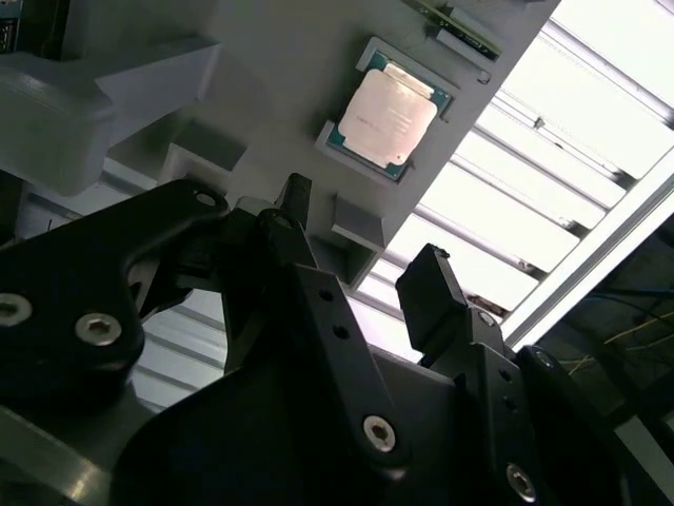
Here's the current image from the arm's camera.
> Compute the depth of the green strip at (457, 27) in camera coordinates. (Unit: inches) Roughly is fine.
7in
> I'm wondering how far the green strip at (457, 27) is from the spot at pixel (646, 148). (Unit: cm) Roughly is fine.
15cm
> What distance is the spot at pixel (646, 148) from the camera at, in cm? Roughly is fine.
25cm
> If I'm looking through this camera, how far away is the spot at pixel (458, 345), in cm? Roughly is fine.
11cm
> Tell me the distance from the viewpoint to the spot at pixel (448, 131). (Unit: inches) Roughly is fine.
9in
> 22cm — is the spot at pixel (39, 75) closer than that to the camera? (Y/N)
Y
